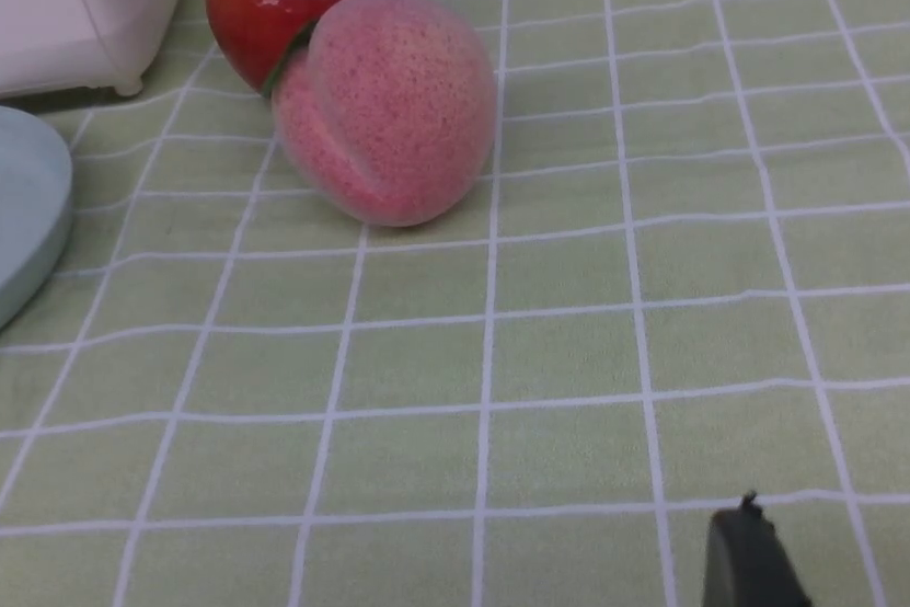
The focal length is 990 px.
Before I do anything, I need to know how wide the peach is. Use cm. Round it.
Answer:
Just about 7 centimetres.
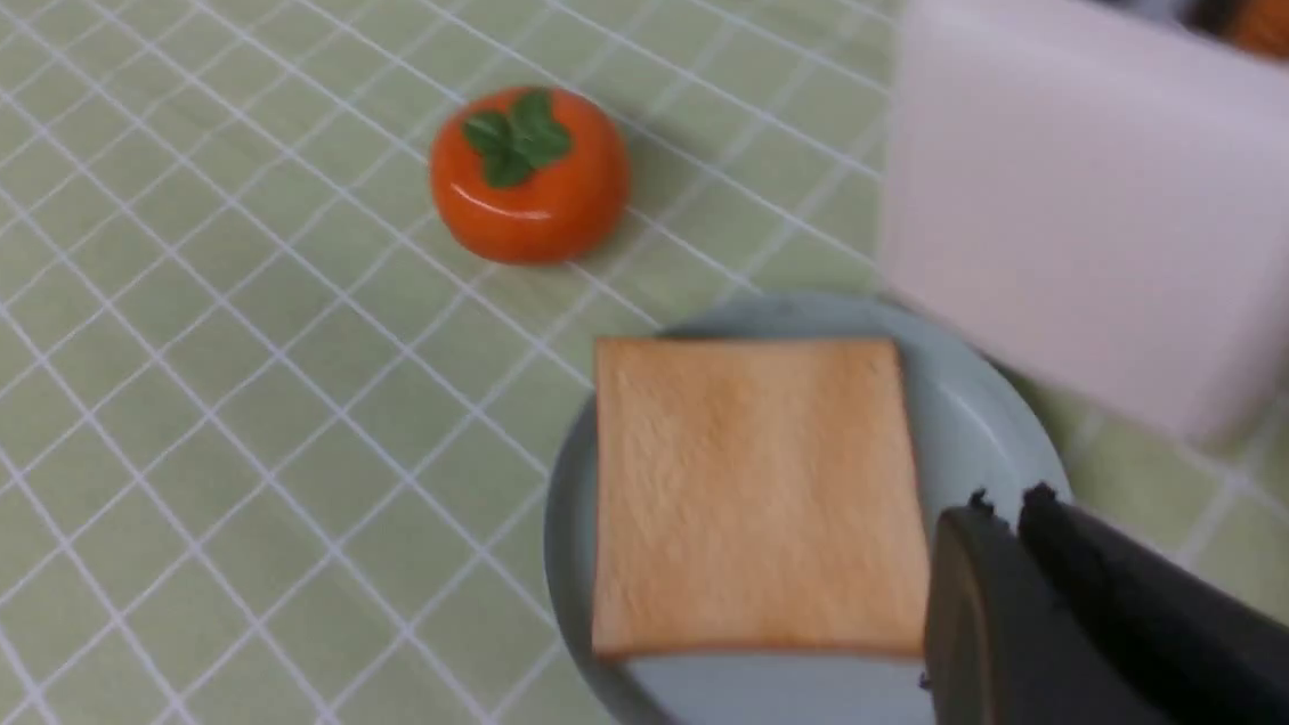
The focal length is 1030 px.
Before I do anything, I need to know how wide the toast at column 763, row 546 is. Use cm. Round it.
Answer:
Just about 11 centimetres.
